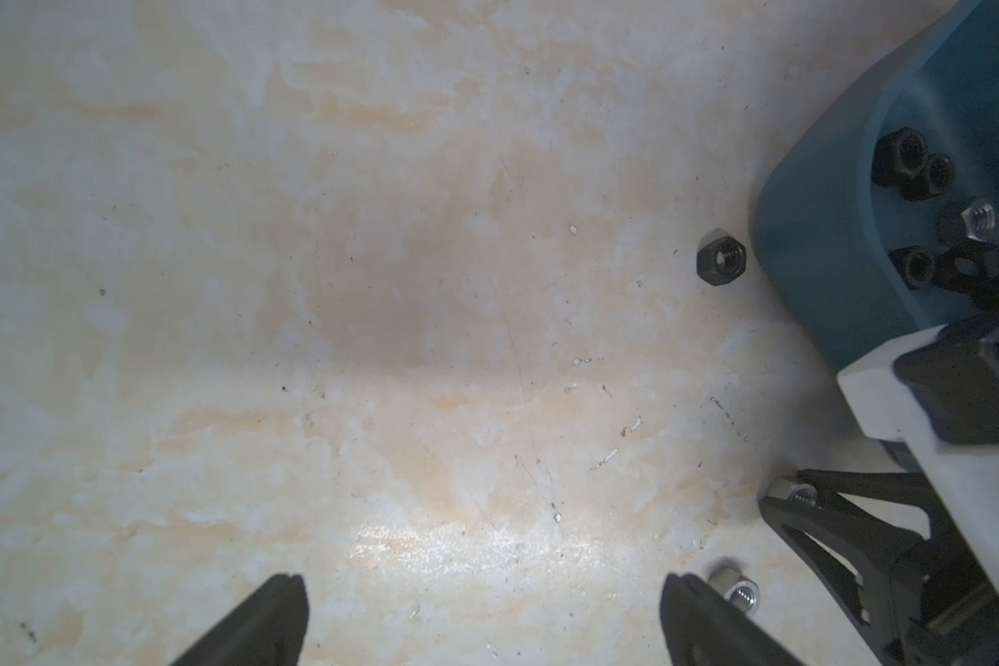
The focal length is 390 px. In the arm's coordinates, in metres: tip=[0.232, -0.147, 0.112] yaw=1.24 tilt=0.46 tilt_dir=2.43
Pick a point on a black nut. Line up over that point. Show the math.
Black nut: pixel (721, 257)
Where the gripper would land: (435, 461)
Gap right in the picture ~ 0.156 m
Gap up in the picture ~ 0.098 m
Picture right, in the arm's axes = (cos(yaw), sin(yaw)) = (cos(1.24), sin(1.24)) = (0.325, 0.946)
Picture up, in the arm's axes = (-sin(yaw), cos(yaw)) = (-0.946, 0.325)
Move = gap right * picture right + gap up * picture up = 0.156 * (0.325, 0.946) + 0.098 * (-0.946, 0.325) = (-0.042, 0.179) m
Goal = tip + move = (0.232, -0.147) + (-0.042, 0.179) = (0.190, 0.032) m
Distance to move = sqrt((-0.042)**2 + 0.179**2) = 0.184 m
Lined up to begin with (within 0.02 m)? 0.184 >= 0.02, so no
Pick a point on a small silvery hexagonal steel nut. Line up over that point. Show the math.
Small silvery hexagonal steel nut: pixel (737, 589)
Where the gripper would land: (435, 461)
Gap right in the picture ~ 0.164 m
Gap up in the picture ~ -0.073 m
Picture right, in the arm's axes = (cos(yaw), sin(yaw)) = (cos(1.24), sin(1.24)) = (0.325, 0.946)
Picture up, in the arm's axes = (-sin(yaw), cos(yaw)) = (-0.946, 0.325)
Move = gap right * picture right + gap up * picture up = 0.164 * (0.325, 0.946) + (-0.073) * (-0.946, 0.325) = (0.122, 0.131) m
Goal = tip + move = (0.232, -0.147) + (0.122, 0.131) = (0.354, -0.016) m
Distance to move = sqrt(0.122**2 + 0.131**2) = 0.179 m
Lined up to begin with (within 0.02 m)? 0.179 >= 0.02, so no
